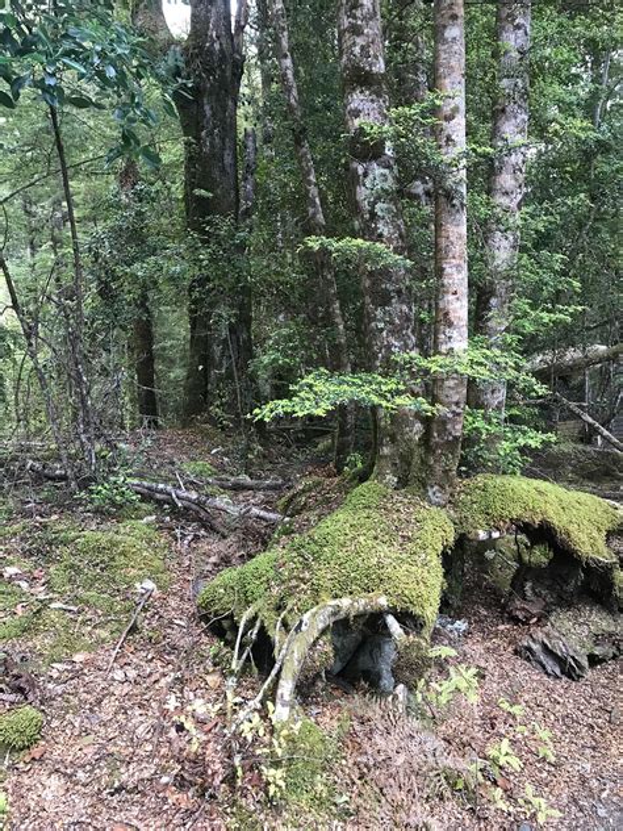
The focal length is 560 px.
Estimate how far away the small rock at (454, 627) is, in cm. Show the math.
Opposite edges: (436, 623), (468, 629)
Real size ~ 33.7 cm
Size in the image = sqrt((468 - 436)**2 + (629 - 623)**2) = 33 px
Distance from the camera = focal length * real size / size in the image = 560 * 33.7 / 33 = 571.9 cm
